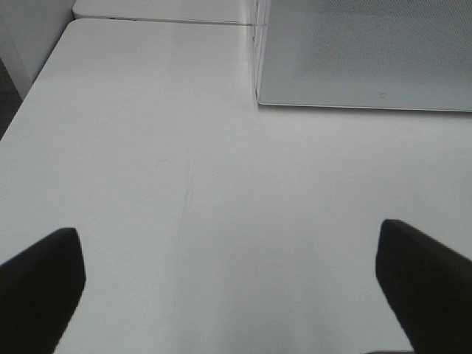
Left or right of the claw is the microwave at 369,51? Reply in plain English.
Right, no doubt.
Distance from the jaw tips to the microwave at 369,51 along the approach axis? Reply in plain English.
Estimated 14.4 in.
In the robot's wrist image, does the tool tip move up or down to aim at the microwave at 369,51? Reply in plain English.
Head up to aim at the microwave at 369,51.
